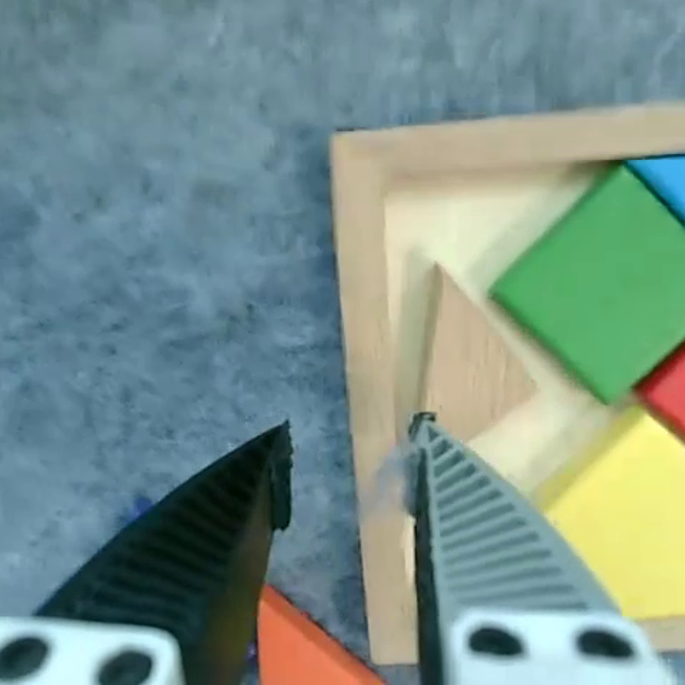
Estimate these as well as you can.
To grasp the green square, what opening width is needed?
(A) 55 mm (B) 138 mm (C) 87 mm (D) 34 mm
D
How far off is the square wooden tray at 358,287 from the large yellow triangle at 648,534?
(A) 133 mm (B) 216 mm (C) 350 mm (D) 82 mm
D
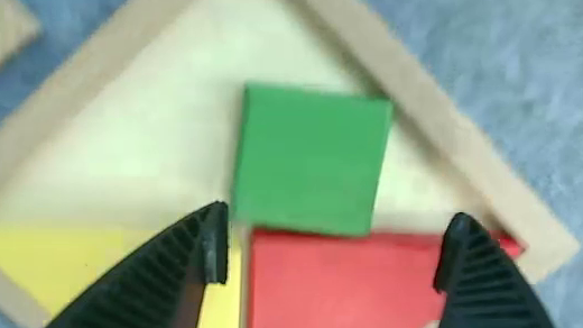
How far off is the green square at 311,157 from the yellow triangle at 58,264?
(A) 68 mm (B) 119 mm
A
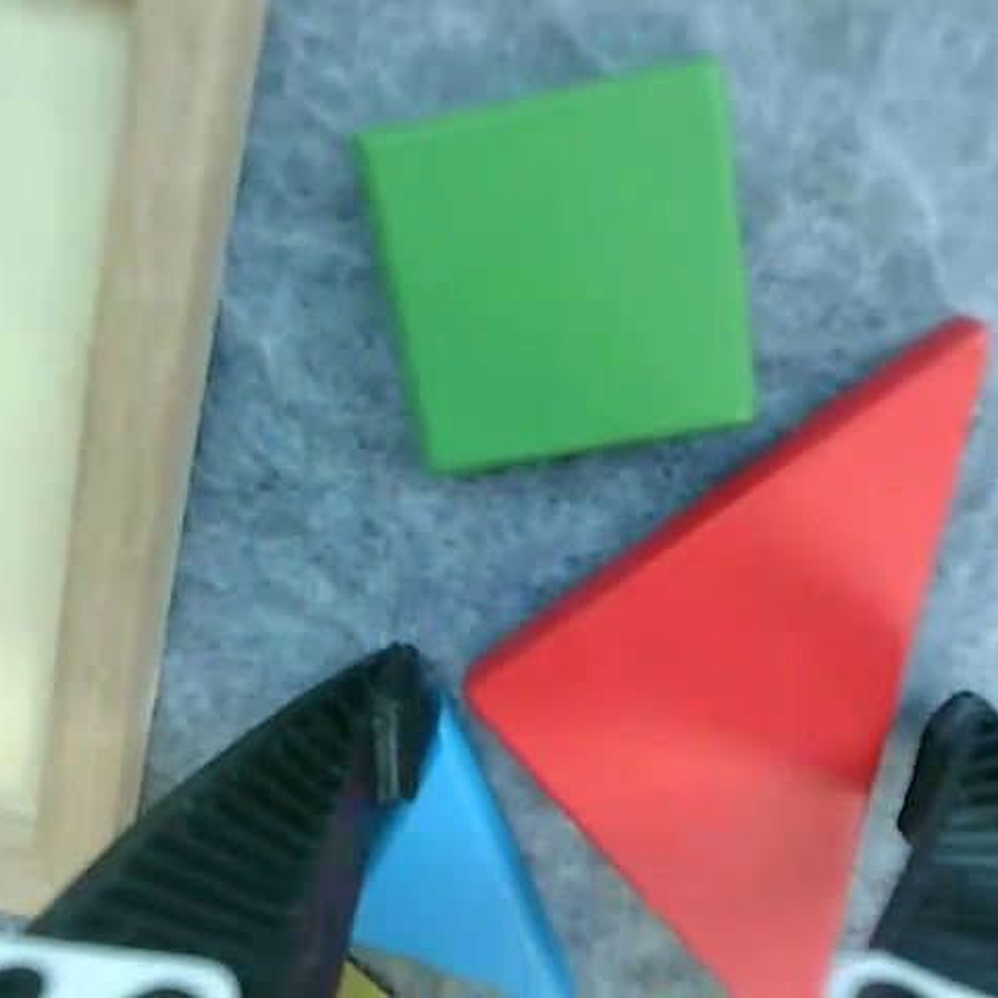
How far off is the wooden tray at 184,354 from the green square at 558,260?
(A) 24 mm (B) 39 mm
B
